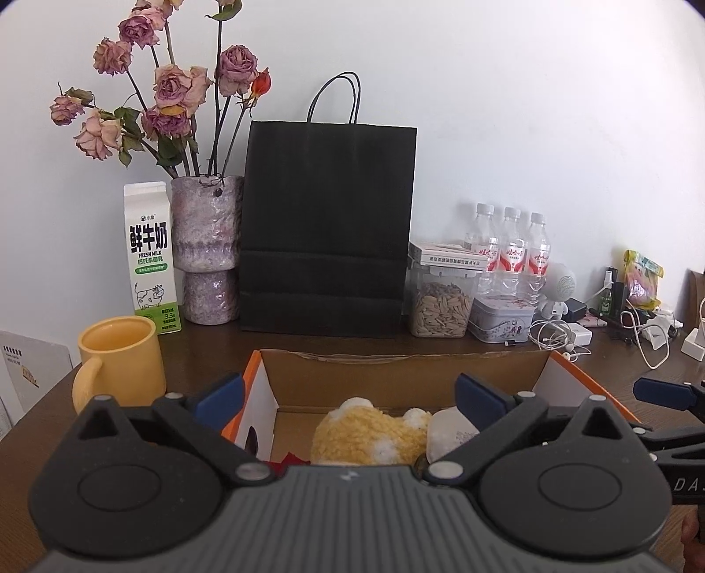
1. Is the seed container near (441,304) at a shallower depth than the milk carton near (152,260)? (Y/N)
N
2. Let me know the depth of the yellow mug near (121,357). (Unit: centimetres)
25.6
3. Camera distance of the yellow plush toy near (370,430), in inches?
7.6
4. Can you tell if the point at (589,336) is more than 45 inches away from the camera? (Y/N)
N
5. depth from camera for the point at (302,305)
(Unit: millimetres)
504
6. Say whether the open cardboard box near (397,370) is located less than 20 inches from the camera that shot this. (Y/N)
Y
